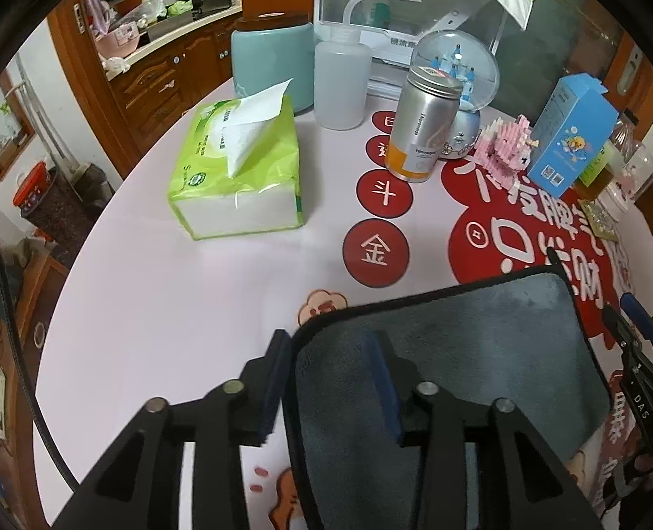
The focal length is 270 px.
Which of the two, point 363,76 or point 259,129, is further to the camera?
point 363,76

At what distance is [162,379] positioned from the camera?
0.16 metres

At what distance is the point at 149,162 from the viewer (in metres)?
0.27

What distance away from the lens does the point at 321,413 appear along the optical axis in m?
0.15

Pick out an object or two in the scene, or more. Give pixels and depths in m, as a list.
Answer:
- tissue pack (238, 173): 0.171 m
- towel (457, 345): 0.171 m
- printed table cover (177, 302): 0.188 m

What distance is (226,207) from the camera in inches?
7.16

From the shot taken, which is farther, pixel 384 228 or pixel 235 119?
pixel 384 228

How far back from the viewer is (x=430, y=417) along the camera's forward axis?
0.206 feet

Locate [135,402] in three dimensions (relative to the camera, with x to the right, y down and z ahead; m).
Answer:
(-0.151, 0.107, 0.147)

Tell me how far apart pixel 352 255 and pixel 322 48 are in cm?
21.7

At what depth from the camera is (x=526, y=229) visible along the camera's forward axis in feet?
0.78

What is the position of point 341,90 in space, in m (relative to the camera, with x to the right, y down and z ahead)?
(0.016, -0.191, 0.244)

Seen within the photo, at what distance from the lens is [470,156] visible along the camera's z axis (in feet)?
0.95

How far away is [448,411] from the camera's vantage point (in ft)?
0.21

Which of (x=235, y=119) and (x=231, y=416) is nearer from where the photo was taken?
(x=231, y=416)

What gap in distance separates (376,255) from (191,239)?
0.16m

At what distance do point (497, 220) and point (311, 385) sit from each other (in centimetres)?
24.5

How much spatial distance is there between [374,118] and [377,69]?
80 mm
